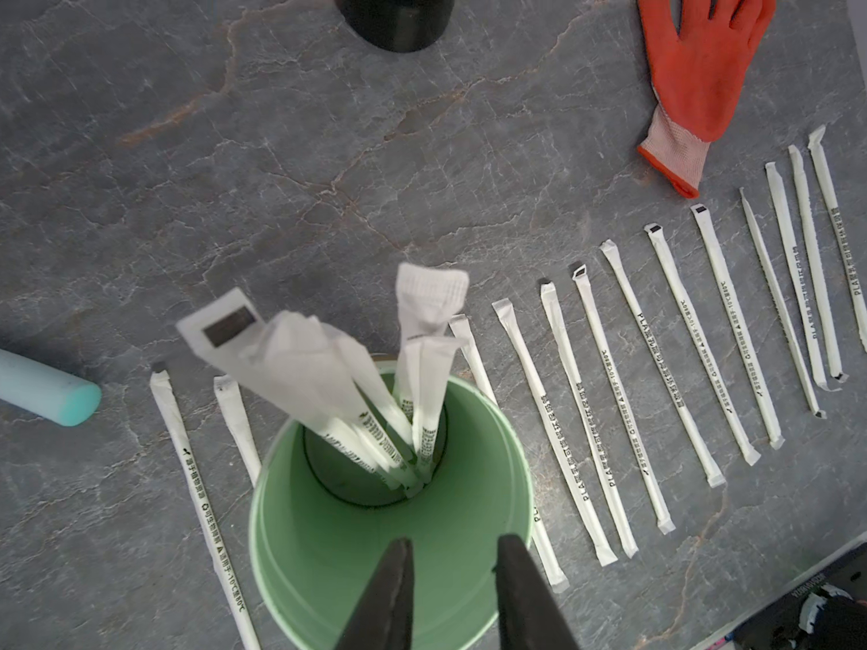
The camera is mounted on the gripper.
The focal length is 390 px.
Prompt: Compared with the jaws, is the light-blue tool handle on the left or the right?
Response: Left

Prompt: Estimate the gripper-frame move that brings the fingertips to the red glove.
Response: Right by 9 inches, up by 6 inches, forward by 14 inches

Prompt: How far ahead of the fingertips is the light-blue tool handle, measured along the gripper's pointing direction?
Response: 5 inches

